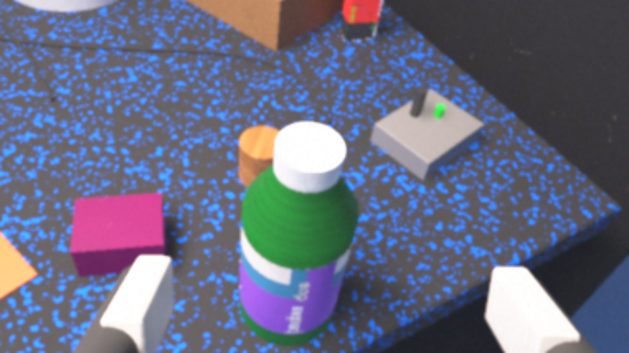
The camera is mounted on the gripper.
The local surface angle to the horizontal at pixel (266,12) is 90°.
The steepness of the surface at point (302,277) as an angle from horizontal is 90°.
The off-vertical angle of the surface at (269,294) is 0°.
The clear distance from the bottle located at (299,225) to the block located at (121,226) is 5 centimetres.
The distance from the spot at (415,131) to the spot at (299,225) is 21 centimetres.
